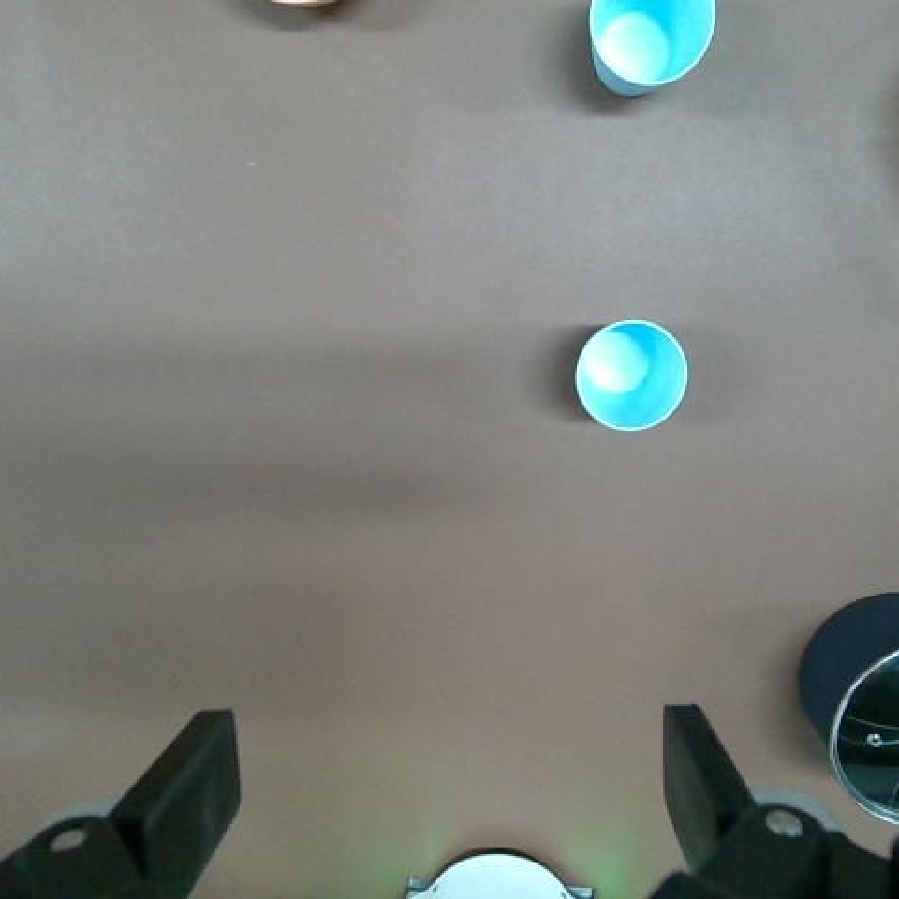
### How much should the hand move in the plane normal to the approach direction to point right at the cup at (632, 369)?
11.8 centimetres right / 7.7 centimetres up.

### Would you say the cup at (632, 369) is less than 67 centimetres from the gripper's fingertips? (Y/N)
Y.

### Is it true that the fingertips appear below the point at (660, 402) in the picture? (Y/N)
Y.

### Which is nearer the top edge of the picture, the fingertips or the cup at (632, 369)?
The cup at (632, 369).

